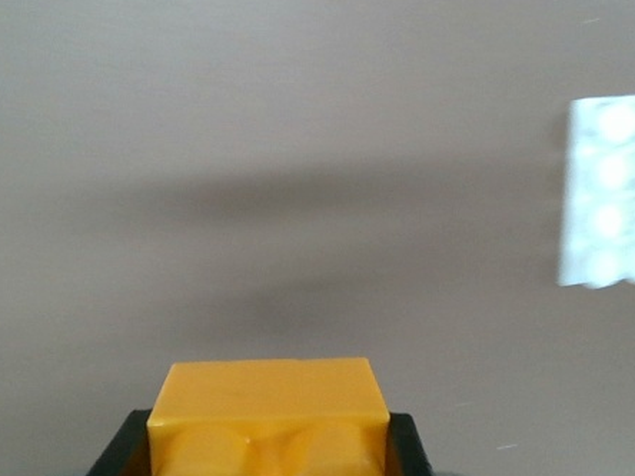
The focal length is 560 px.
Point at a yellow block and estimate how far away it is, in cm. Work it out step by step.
Pixel: (255, 439)
Edges: (151, 463), (384, 456)
Span in the image = sqrt((384 - 151)**2 + (463 - 456)**2) = 233 px
Actual span ~ 6.0 cm
Depth = focal length * actual span / span in the image = 560 * 6.0 / 233 = 14.4 cm
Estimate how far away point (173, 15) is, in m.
0.311
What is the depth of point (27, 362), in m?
0.351
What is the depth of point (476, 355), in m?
0.396
